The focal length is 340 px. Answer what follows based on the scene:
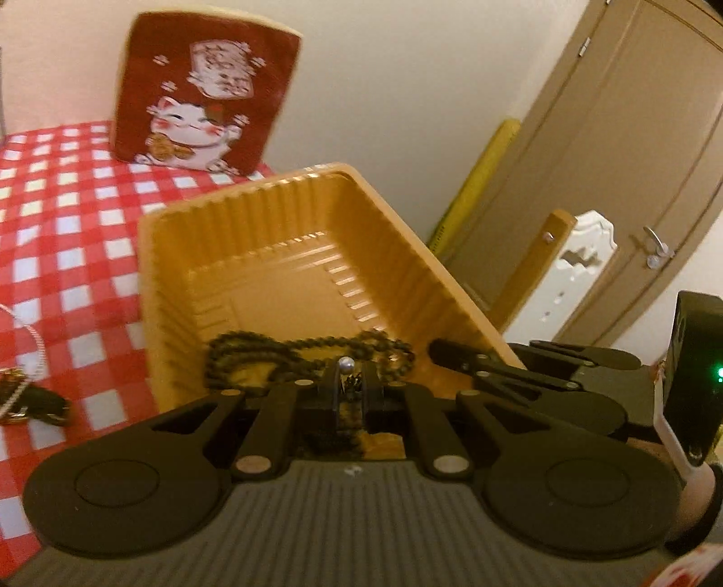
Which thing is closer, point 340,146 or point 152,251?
point 152,251

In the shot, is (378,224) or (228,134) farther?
(228,134)

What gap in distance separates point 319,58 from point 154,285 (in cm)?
66.2

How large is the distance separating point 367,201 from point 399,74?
0.710 m

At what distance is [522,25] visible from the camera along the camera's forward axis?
0.835 metres

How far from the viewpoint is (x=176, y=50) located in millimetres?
300

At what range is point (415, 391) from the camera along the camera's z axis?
0.097m

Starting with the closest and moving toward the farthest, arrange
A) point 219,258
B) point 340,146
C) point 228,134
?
point 219,258, point 228,134, point 340,146

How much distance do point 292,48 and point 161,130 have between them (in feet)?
0.667

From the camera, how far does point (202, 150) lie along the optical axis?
0.406 metres

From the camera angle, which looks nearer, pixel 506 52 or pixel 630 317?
pixel 506 52

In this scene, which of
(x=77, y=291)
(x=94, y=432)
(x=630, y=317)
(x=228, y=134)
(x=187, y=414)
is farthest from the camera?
(x=630, y=317)

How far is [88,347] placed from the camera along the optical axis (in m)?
0.200

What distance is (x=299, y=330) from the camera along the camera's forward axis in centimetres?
27.8

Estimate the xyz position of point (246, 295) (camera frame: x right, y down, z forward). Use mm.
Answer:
(-94, 9, 290)

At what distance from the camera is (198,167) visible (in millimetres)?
419

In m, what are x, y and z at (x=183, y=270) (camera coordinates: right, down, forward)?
(-0.159, -0.015, 0.288)

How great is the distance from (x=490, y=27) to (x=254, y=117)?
0.939 metres

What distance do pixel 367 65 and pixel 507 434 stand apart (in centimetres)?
86.9

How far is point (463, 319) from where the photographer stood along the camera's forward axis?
0.222m

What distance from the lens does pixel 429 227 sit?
158.7 cm

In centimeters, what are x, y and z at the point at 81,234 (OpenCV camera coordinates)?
(-28.3, -5.4, 26.4)

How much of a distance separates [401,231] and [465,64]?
966 millimetres
